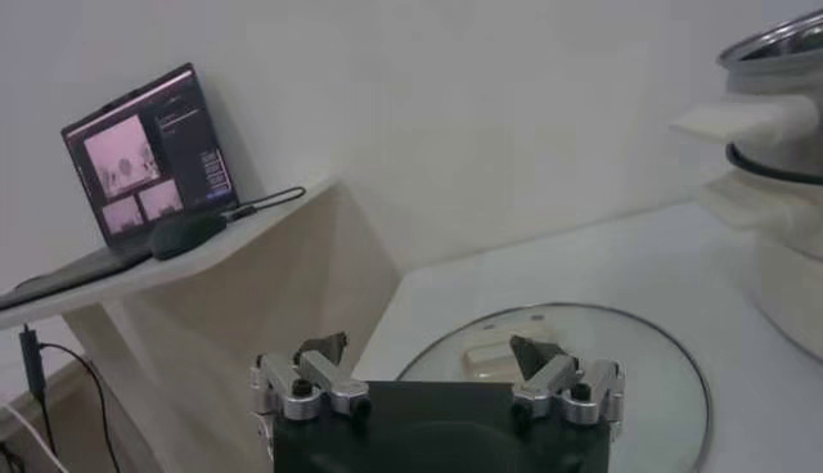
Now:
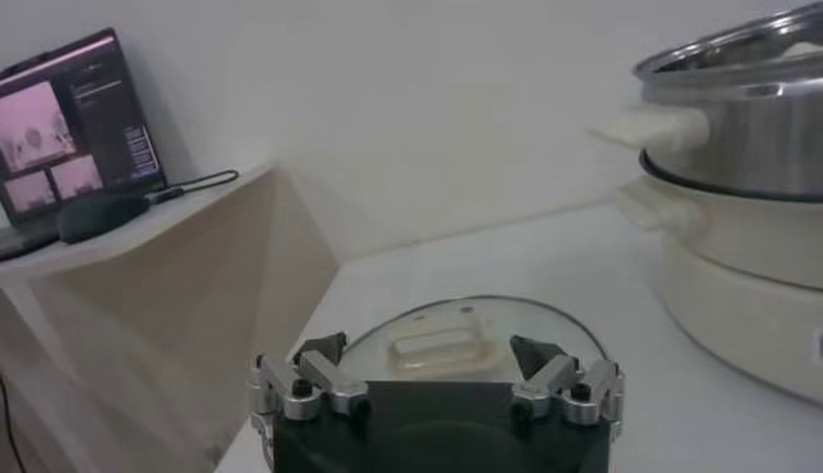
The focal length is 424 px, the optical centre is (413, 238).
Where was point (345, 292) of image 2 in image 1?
[410, 302]
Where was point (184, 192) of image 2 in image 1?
[256, 209]
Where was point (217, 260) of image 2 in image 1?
[285, 273]
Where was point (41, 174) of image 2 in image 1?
[131, 198]
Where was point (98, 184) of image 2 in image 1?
[179, 205]
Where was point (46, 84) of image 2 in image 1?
[135, 117]
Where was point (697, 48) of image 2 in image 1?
[790, 30]
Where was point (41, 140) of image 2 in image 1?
[131, 168]
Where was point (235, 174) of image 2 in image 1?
[302, 190]
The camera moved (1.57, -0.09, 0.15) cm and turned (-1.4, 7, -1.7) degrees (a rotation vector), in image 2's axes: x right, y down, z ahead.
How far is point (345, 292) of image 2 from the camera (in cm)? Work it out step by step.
In image 1: (410, 302)
Lens distortion: small
With the camera's turn undone = (410, 302) rotated by (1.4, -7, 1.7) degrees = (356, 291)
Shift in x = 356 − 345 = 11 px
Pixels from centre = 356 − 413 = -57 px
Depth = (focal length × move right − pixels from centre × move ahead) / shift = (424 × 1.57 − (-57) × 0.15) / 11 = (665.68 − (-8.55)) / 11 = 674.23 / 11 = 61.3 cm
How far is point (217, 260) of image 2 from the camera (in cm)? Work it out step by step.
In image 1: (285, 273)
Lens distortion: small
With the camera's turn undone = (285, 273) rotated by (1.4, -7, 1.7) degrees = (225, 259)
Shift in x = 225 − 217 = 8 px, too small to triangulate
Estimated depth ≈ 79.2 cm
